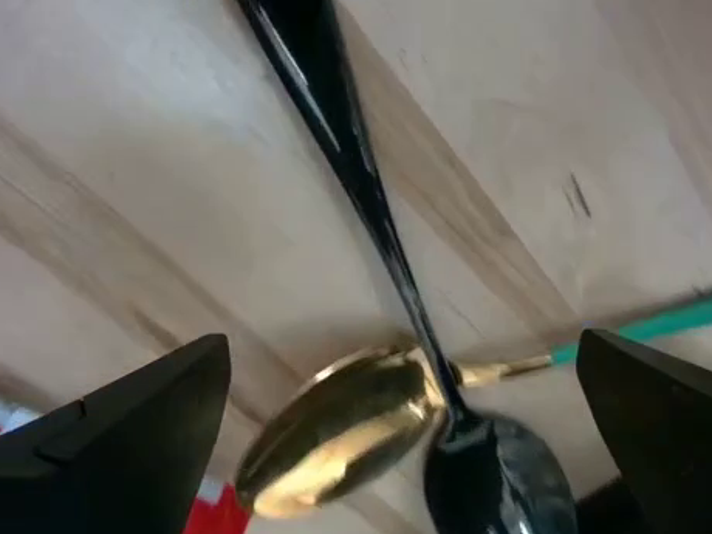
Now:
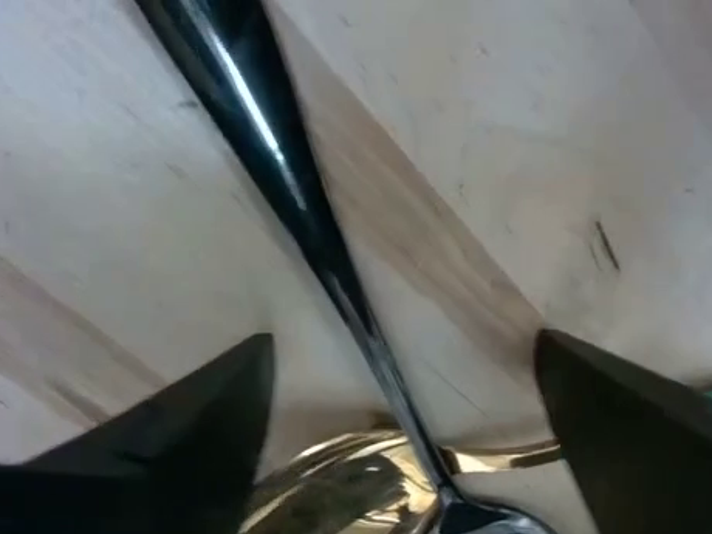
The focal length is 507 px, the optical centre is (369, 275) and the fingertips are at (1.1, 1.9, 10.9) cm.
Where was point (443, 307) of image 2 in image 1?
[456, 245]
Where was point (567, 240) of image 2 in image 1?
[550, 193]
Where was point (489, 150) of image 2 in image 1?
[493, 120]
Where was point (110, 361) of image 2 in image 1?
[181, 289]
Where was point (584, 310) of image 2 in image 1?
[564, 249]
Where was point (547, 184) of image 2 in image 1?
[535, 148]
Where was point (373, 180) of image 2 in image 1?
[407, 143]
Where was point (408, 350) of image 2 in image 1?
[426, 281]
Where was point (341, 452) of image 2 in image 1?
[368, 365]
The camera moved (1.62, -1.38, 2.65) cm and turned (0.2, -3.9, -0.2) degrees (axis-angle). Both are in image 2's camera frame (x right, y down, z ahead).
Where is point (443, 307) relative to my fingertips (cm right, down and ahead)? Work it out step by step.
In image 1: (456, 245)
Lens distortion: small
Corrected for the turn = (456, 245) rotated by (-0.2, 3.9, 0.2) degrees = (492, 247)
Disparity in y = 247 - 307 = -60 px
Pixels from centre = 247 - 275 = -28 px
Depth = (focal length * move down - pixels from centre * move ahead) / disparity = (507 * (-1.38) - (-28) * 2.65) / (-60) = (-699.66 - (-74.2)) / (-60) = -625.46 / (-60) = 10.4 cm
Right of the camera = (x - centre x) * depth / focal length = (443 - 369) * 10.4 / 507 = 1.5 cm
Down from the camera = (y - centre y) * depth / focal length = (307 - 275) * 10.4 / 507 = 0.7 cm
From the fingertips = (right, down, depth) - fingertips = (1.5, 0.7, 10.4) - (1.1, 1.9, 10.9) = (0.4, -1.2, -0.5) cm
Between the fingers? maybe
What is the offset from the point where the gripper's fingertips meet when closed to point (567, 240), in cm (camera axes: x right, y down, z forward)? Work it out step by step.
In image 1: (550, 193)
Lens distortion: small
Corrected for the turn = (550, 193) rotated by (-0.2, 3.9, 0.2) degrees = (590, 193)
Disparity in y = 193 - 240 = -47 px
Pixels from centre = 193 - 275 = -82 px
Depth = (focal length * move down - pixels from centre * move ahead) / disparity = (507 * (-1.38) - (-82) * 2.65) / (-47) = (-699.66 - (-217.3)) / (-47) = -482.36 / (-47) = 10.3 cm
Right of the camera = (x - centre x) * depth / focal length = (567 - 369) * 10.3 / 507 = 4.0 cm
Down from the camera = (y - centre y) * depth / focal length = (240 - 275) * 10.3 / 507 = -0.7 cm
From the fingertips = (right, down, depth) - fingertips = (4.0, -0.7, 10.3) - (1.1, 1.9, 10.9) = (2.9, -2.6, -0.6) cm
Between the fingers? no
